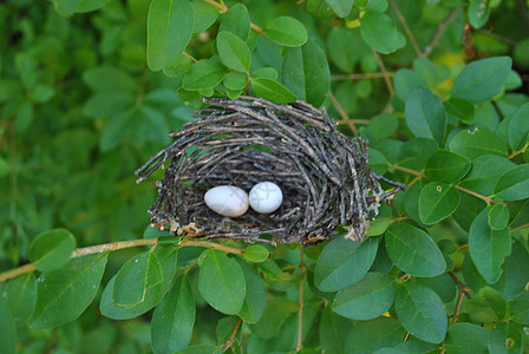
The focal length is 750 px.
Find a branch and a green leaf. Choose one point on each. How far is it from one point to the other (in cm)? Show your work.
Branch: at (384, 72), depth ~ 41.6 cm
Green leaf: at (67, 290), depth ~ 27.9 cm
Gap in the image plane ~ 17.2 cm
Depth gap = 41.6 - 27.9 = 13.7 cm
Distance = sqrt(gap in the image plane**2 + depth gap**2) = sqrt(17.2**2 + 13.7**2) = 22.0 cm
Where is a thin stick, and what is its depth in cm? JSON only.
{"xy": [363, 76], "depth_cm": 43.2}
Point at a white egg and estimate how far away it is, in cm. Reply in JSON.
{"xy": [227, 201], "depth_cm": 35.7}
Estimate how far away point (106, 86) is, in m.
0.462
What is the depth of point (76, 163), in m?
0.500
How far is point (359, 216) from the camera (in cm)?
30.1
